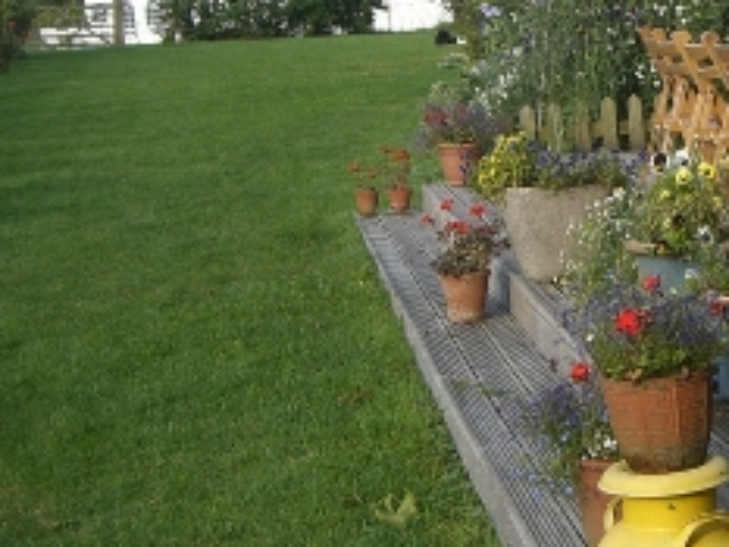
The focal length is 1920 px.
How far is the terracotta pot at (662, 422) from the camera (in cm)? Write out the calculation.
Endpoints: (599, 388), (712, 389)
Real size ≈ 20.4 cm
Size in pixels = √((712 − 599)² + (389 − 388)²) = 113 px
Depth = focal length × real size ÷ size in pixels = 1920 × 20.4 ÷ 113 = 346.6 cm
